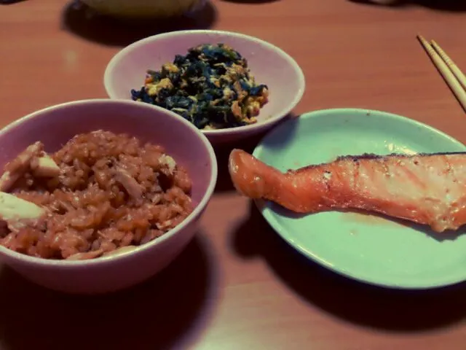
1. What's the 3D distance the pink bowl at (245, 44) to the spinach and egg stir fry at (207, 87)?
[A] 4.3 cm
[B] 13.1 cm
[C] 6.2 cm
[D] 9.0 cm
C
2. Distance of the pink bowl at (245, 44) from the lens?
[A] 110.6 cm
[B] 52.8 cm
B
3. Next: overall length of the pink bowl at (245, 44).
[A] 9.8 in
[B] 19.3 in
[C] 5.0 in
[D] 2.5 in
C
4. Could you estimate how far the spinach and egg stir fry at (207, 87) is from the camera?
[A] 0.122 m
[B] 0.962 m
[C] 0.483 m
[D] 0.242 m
C
